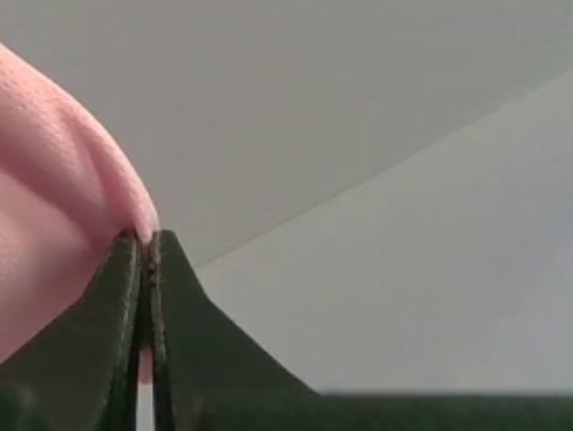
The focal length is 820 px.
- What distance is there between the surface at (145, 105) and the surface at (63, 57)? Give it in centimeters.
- 7.4 cm.
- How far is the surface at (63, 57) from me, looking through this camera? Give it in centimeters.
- 61.0 cm.
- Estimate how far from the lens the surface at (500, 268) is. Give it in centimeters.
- 54.4 cm.
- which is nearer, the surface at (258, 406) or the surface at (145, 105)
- The surface at (258, 406).
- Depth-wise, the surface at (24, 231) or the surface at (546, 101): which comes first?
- The surface at (24, 231).
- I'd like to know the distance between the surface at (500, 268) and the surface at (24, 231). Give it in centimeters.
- 42.4 cm.
